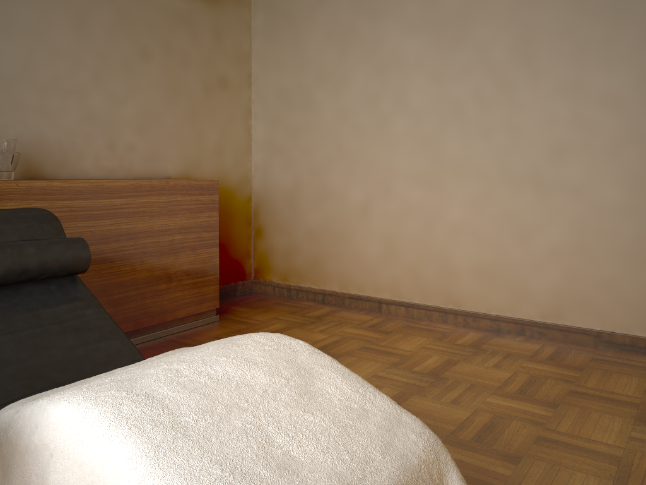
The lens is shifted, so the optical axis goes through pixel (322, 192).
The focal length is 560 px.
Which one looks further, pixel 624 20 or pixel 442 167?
pixel 442 167

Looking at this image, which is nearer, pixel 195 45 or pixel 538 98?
pixel 538 98

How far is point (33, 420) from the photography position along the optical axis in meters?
1.07

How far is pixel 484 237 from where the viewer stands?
333 cm

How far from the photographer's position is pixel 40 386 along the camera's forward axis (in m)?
1.52

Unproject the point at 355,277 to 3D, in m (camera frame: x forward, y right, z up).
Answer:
(3.86, 0.23, -0.59)

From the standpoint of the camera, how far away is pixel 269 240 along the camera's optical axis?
4.30 meters

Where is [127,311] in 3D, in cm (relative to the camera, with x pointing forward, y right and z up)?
(297, -104, -63)

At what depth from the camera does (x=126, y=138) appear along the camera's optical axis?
136 inches

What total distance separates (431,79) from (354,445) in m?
2.77

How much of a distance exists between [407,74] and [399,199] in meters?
0.81

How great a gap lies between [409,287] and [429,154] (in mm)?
873

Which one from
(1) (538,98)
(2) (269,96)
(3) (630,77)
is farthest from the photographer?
(2) (269,96)

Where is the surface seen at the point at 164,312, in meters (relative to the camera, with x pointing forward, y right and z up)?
(3.17, -0.90, -0.69)

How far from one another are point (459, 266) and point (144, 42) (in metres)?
2.43

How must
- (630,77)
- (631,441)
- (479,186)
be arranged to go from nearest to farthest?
(631,441) < (630,77) < (479,186)

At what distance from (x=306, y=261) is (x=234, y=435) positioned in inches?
122

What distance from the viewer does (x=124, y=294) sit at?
116 inches

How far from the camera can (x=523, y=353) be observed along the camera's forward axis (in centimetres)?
290

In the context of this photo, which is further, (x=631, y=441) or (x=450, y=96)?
(x=450, y=96)

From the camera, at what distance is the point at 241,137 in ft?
14.1

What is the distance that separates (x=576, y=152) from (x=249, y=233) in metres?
2.43

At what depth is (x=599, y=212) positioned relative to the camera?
297 centimetres
